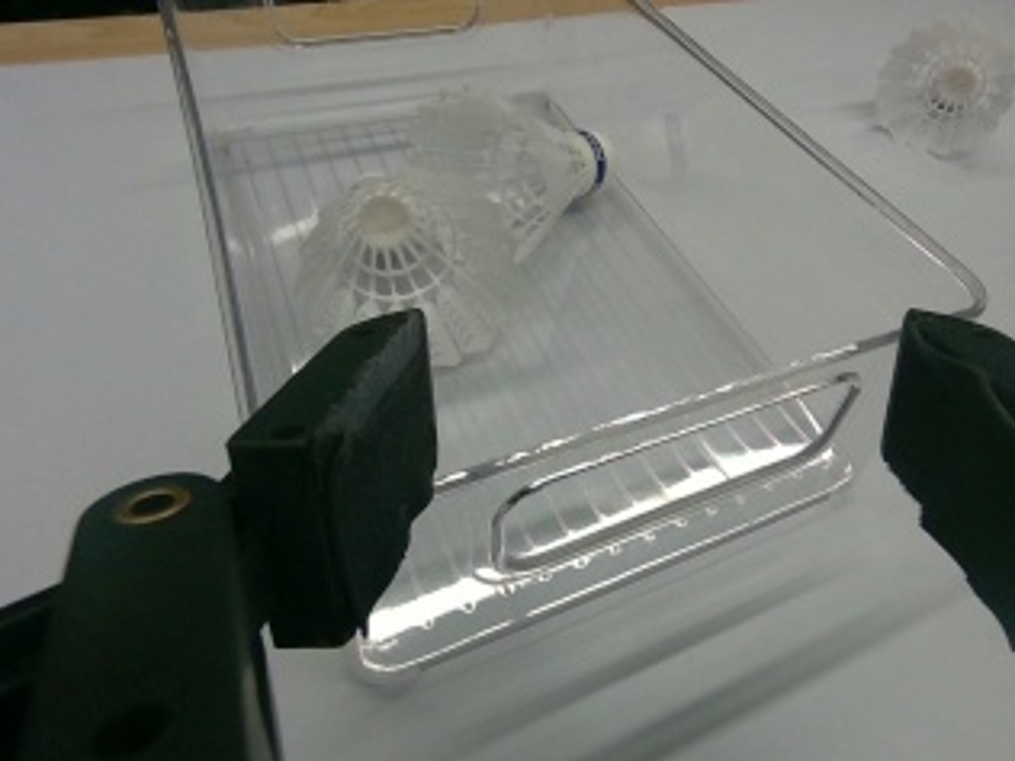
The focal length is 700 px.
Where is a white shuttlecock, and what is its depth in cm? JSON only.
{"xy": [945, 78], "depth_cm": 35.2}
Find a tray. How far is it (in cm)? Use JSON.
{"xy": [711, 219], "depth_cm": 30.2}
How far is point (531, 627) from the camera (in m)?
0.18
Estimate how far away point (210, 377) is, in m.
0.21
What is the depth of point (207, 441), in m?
0.20
